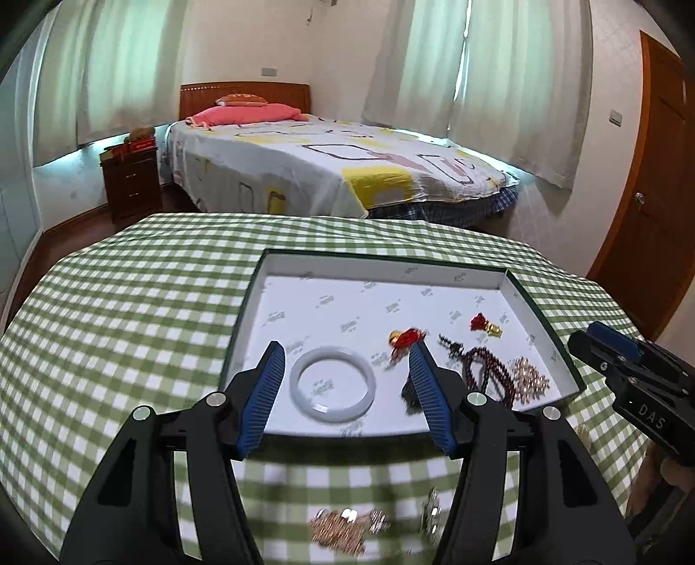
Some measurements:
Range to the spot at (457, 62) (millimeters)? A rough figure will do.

1249 mm

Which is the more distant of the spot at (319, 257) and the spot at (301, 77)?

the spot at (301, 77)

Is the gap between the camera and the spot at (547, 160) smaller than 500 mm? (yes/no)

no

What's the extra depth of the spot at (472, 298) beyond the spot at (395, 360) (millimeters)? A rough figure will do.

90 mm

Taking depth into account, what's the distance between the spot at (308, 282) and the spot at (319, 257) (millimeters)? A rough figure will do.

31 mm

